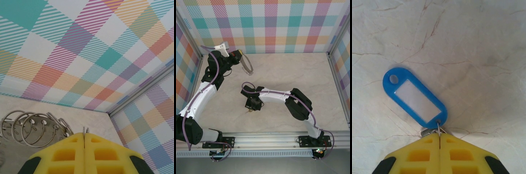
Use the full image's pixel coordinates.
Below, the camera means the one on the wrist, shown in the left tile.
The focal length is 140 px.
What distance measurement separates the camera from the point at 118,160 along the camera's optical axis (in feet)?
0.20

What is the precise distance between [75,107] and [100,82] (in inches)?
7.83

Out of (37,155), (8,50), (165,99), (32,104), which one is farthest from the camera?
(165,99)

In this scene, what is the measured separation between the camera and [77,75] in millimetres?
584

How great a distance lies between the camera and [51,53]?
461 millimetres

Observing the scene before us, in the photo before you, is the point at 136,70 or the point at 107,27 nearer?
the point at 107,27

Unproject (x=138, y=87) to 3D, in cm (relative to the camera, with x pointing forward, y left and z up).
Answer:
(84.9, -30.6, -0.5)

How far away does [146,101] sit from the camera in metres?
0.84

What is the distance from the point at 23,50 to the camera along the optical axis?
1.370 ft

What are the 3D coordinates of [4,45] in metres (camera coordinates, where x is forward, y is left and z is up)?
(0.386, 0.230, 0.114)

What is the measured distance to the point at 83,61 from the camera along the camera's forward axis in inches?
21.03

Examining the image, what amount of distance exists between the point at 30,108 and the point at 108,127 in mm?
466

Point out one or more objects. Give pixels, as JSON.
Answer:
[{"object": "hoop wire", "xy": [85, 131]}]

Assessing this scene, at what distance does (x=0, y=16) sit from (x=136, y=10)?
38.8cm

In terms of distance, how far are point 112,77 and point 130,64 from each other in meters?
0.10

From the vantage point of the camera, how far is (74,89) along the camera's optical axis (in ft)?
2.11

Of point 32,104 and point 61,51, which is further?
point 32,104

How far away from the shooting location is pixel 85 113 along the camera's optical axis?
0.75 metres
